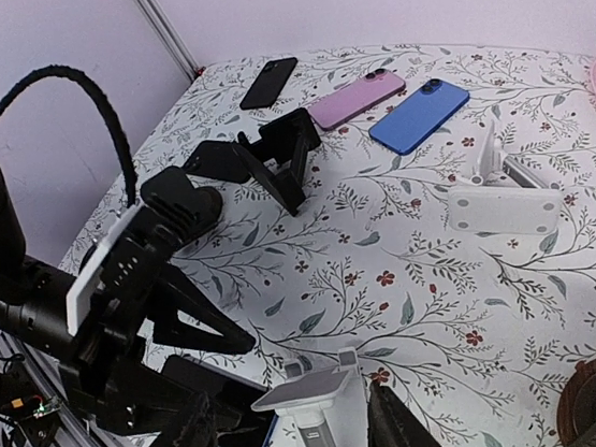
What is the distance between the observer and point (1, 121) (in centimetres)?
49.4

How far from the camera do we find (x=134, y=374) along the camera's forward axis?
0.165 metres

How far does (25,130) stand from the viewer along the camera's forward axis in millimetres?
541

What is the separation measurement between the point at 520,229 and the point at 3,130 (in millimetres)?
795

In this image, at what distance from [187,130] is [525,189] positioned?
22.76 inches

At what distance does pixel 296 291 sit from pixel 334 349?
77mm

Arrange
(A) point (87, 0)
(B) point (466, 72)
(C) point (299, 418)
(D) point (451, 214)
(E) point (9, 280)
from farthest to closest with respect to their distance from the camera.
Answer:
(A) point (87, 0), (B) point (466, 72), (D) point (451, 214), (C) point (299, 418), (E) point (9, 280)

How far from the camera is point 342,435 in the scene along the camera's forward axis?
0.906ft

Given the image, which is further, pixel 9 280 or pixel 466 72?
pixel 466 72

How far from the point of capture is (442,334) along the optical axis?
0.296m

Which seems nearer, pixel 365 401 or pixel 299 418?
pixel 299 418

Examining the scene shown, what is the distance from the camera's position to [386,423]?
7.7 centimetres

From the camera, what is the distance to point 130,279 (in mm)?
152

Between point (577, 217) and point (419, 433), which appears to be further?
point (577, 217)

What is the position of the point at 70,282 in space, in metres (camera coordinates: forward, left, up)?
(0.194, 0.140, -0.037)

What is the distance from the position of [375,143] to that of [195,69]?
1.940ft

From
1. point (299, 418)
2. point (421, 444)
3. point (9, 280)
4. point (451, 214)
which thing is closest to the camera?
point (421, 444)

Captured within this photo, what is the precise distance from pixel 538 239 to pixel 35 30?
33.44 inches

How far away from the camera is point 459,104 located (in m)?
0.434

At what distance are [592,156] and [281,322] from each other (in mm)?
400

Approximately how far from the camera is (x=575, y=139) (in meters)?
0.344

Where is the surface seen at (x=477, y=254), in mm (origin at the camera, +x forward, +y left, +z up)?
(325, -173, -30)

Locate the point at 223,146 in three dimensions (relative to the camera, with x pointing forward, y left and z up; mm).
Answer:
(564, 117, 122)
